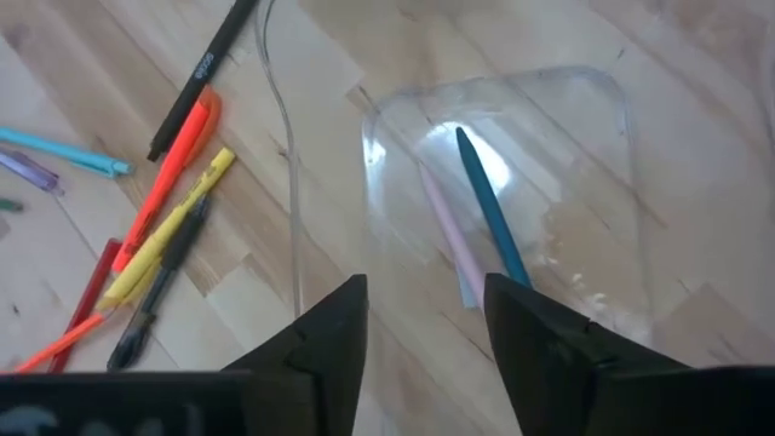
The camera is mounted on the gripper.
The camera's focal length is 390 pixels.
Claim one: the purple pen at pixel x=15, y=159 sits left of the pink pencil at pixel x=466, y=264. Claim two: the purple pen at pixel x=15, y=159 sits right of the pink pencil at pixel x=466, y=264. Which claim is true, the second claim or the first claim?
The first claim.
To give the blue pen at pixel x=101, y=164 more sideways clearance from the pink pencil at pixel x=466, y=264, which way should the blue pen at pixel x=101, y=164 be slid in the image, left or right?
Left.
Where should a highlight box go to cover the purple pen at pixel x=15, y=159, right or left?
Left.
Where should a highlight box go to cover the blue pen at pixel x=101, y=164, left or right?
Left.
